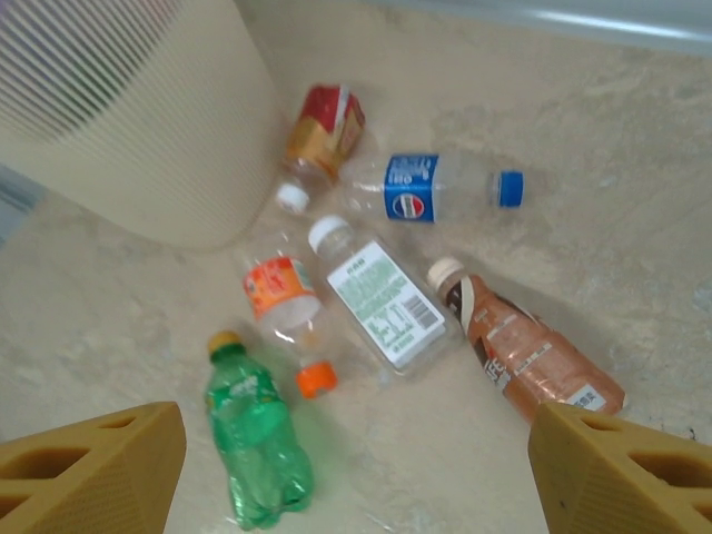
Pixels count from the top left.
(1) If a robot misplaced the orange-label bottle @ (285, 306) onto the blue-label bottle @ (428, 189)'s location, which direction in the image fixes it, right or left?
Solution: Left
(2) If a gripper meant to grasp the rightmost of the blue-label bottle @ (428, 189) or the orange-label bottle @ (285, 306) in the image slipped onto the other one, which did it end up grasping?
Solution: The orange-label bottle
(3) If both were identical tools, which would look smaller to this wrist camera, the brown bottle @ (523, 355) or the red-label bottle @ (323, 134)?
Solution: The red-label bottle
